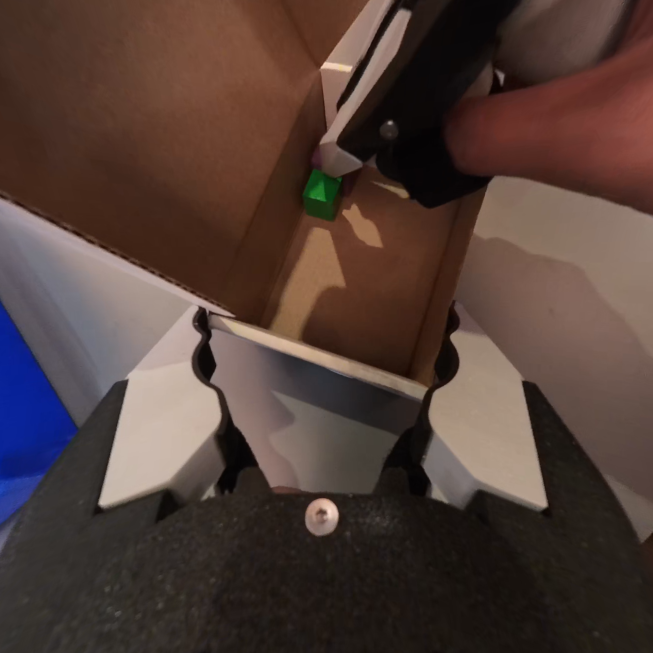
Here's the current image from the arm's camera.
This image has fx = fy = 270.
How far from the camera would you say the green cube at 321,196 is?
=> 6.6 inches
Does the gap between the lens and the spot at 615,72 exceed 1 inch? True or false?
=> true
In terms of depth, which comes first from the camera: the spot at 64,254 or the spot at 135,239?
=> the spot at 135,239
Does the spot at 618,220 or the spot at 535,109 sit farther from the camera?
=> the spot at 618,220
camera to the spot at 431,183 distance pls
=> 4.5 inches
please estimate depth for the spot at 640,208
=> 2.6 inches
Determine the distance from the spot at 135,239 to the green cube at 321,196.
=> 4.3 inches
